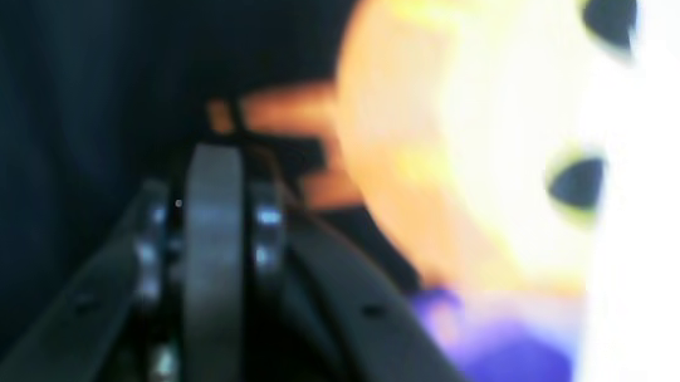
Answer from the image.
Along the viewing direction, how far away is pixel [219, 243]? The depth is 0.093 meters.
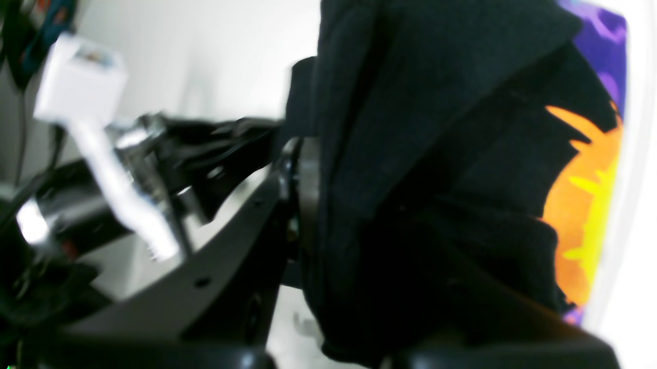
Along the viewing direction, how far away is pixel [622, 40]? The depth is 0.143 meters.
